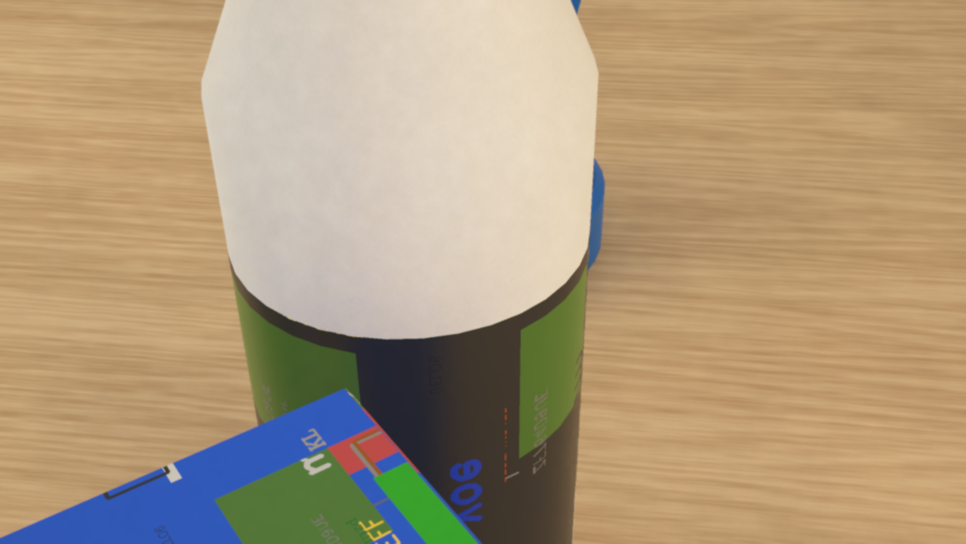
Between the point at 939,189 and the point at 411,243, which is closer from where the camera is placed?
the point at 411,243

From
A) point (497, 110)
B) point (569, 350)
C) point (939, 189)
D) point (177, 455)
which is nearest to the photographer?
point (497, 110)

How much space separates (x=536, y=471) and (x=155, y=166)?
0.369m

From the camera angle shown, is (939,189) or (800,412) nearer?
(800,412)

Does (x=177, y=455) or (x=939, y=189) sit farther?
(x=939, y=189)

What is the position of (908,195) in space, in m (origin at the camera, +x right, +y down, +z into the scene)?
(0.199, -0.036, 0.526)

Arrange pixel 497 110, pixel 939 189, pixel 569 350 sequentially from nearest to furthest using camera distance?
pixel 497 110 → pixel 569 350 → pixel 939 189

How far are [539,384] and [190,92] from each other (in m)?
0.444

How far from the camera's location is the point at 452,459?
227mm

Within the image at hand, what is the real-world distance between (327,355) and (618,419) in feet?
0.693

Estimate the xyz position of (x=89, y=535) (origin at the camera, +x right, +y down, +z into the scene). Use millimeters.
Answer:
(-53, 35, 151)

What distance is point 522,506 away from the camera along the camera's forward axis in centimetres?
24.6

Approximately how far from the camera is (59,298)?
1.534 feet

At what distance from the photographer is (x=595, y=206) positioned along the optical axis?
0.462 m

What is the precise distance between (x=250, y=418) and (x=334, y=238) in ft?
0.748

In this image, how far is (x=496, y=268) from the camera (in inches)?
8.03

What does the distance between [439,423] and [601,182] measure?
0.889ft

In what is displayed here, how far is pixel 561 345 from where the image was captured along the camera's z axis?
230 mm

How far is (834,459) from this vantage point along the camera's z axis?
0.389 metres

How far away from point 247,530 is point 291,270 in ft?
0.210

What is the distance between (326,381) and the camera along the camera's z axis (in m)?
0.218

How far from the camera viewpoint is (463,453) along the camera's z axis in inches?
8.94

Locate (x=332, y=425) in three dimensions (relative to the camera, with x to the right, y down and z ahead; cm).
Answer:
(-2.2, 2.3, 16.8)
